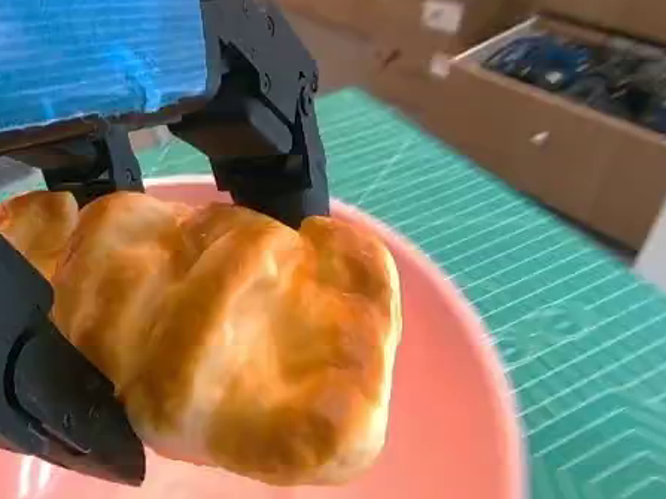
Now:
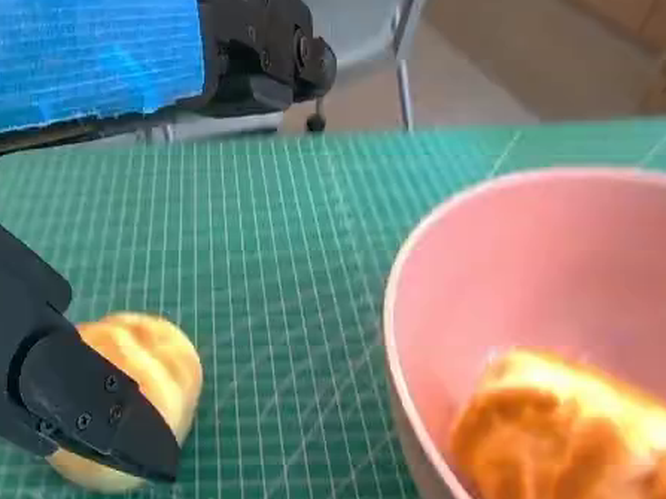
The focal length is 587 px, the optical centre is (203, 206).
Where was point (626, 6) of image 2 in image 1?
[337, 7]
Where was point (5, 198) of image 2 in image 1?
out of view
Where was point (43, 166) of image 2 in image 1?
out of view
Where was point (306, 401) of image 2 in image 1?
out of view
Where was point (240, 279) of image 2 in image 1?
out of view
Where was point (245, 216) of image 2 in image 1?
out of view
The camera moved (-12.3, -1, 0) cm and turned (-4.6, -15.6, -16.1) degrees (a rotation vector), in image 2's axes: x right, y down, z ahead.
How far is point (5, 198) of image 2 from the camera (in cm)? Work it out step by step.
In image 1: out of view, so can't triangulate
Depth ≈ 41.2 cm
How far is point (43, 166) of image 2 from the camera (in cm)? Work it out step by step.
In image 1: out of view, so can't triangulate
Depth ≈ 43.9 cm
